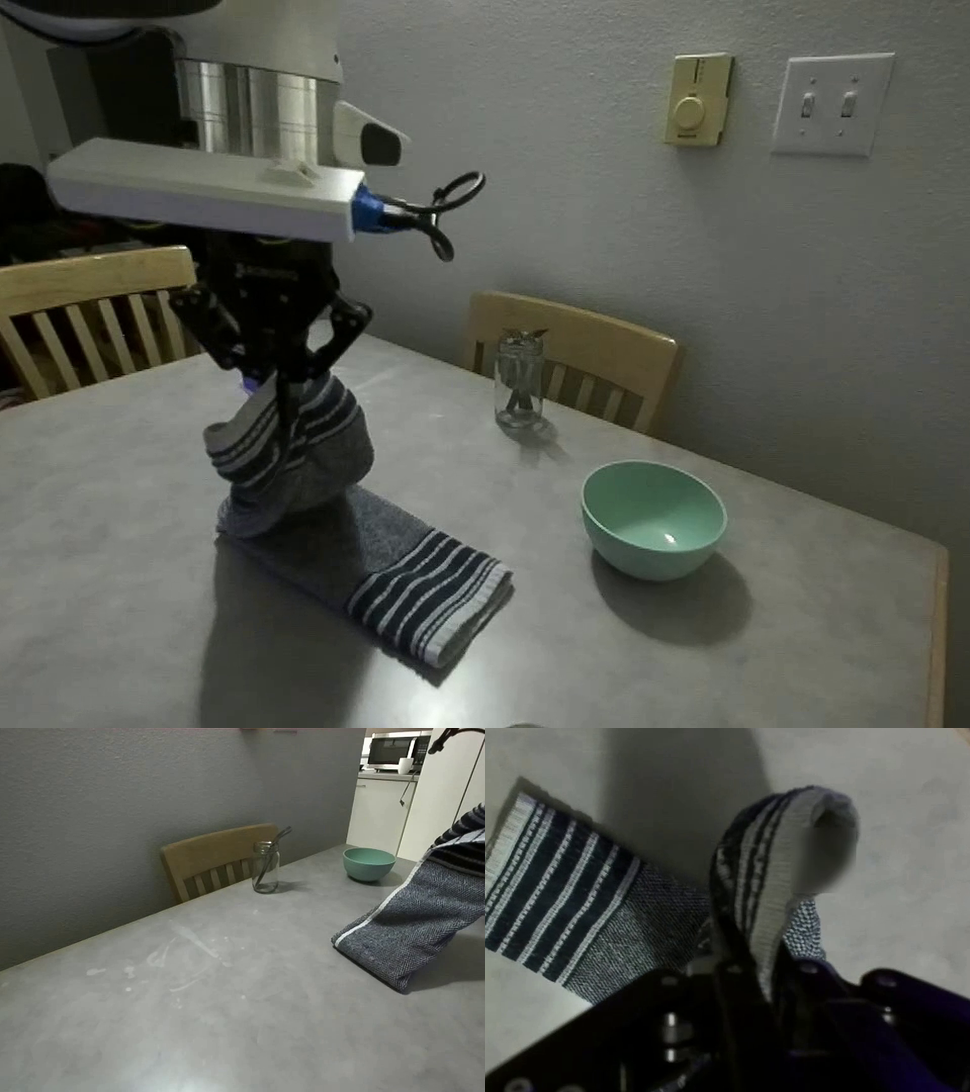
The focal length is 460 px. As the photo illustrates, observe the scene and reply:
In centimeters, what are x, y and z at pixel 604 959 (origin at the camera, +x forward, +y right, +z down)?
(40.3, -10.9, 4.5)

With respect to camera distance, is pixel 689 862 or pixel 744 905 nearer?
pixel 744 905

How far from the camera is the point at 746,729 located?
37.7 centimetres

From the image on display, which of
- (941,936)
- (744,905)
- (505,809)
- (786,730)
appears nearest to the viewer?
(744,905)

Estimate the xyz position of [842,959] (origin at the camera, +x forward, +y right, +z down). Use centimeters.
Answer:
(47.2, 11.0, 4.8)

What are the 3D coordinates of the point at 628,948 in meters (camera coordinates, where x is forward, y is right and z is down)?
(0.404, -0.087, 0.034)

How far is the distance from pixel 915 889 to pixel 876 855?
55 mm

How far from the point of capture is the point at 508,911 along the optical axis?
36.7 cm

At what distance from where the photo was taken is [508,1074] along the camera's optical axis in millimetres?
83

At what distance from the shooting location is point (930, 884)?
46.4 centimetres

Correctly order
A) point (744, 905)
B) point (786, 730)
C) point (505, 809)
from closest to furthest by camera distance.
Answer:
point (744, 905)
point (505, 809)
point (786, 730)

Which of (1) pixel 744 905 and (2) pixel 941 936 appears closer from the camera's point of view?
(1) pixel 744 905

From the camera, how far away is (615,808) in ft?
1.228

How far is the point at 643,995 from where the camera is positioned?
0.368ft

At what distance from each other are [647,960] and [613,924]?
0.152ft

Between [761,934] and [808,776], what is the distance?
0.929ft

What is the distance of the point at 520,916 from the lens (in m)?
0.371

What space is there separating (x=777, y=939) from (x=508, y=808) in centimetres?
29.6

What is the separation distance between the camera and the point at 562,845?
362 mm

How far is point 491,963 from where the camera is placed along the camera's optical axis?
0.395 m

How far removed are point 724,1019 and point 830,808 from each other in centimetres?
9.1

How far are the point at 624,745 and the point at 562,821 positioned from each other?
0.258ft

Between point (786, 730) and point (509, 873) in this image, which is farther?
point (786, 730)
